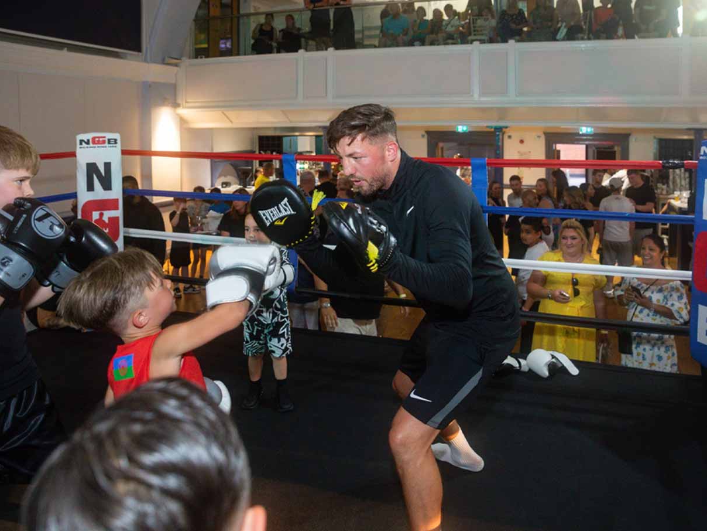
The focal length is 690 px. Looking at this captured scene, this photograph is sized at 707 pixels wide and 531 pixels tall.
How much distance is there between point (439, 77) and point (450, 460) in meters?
6.80

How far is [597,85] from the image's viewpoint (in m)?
7.89

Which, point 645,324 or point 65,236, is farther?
point 645,324

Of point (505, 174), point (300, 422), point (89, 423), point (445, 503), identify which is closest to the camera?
point (89, 423)

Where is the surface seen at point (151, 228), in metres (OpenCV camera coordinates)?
(-1.50, -0.27, 5.09)

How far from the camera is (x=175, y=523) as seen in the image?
18.6 inches

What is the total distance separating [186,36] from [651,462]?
8182 mm

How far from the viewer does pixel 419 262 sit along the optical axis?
153cm

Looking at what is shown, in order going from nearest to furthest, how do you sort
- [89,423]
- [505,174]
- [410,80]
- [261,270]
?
1. [89,423]
2. [261,270]
3. [410,80]
4. [505,174]

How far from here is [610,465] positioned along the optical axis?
2252 millimetres

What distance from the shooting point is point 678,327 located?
2.80 metres

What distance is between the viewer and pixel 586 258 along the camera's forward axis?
3.42 metres

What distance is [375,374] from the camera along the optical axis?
3.06 m

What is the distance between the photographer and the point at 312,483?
2.16 m

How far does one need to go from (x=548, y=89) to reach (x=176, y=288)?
16.0 ft

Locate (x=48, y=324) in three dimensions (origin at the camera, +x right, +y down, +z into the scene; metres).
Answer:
(-1.63, 0.31, 3.67)

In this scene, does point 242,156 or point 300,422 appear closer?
point 300,422

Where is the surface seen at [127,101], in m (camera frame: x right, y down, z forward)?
(-2.70, -1.96, 8.23)

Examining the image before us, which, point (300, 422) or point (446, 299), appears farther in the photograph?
point (300, 422)

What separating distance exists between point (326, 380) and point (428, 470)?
135 centimetres

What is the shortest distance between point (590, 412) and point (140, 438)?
8.03 feet

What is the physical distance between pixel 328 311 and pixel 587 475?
5.51 ft

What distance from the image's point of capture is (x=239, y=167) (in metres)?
11.3
